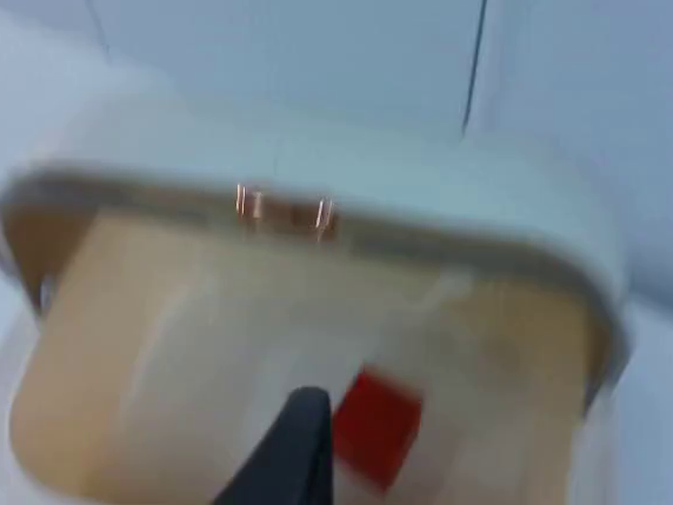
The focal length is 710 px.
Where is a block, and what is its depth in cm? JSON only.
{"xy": [377, 426], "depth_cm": 49.7}
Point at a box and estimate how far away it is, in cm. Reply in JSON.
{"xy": [318, 329], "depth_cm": 57.4}
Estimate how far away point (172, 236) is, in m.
0.55
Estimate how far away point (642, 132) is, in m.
0.51
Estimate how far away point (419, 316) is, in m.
0.58
